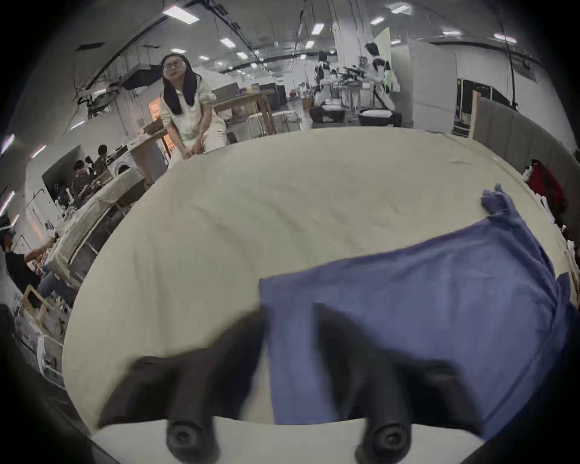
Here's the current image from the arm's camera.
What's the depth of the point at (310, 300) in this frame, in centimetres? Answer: 17.3 centimetres
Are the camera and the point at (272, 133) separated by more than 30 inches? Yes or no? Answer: yes
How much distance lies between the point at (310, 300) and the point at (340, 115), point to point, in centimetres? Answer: 363.6 centimetres
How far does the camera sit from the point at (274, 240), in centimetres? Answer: 24.8 centimetres
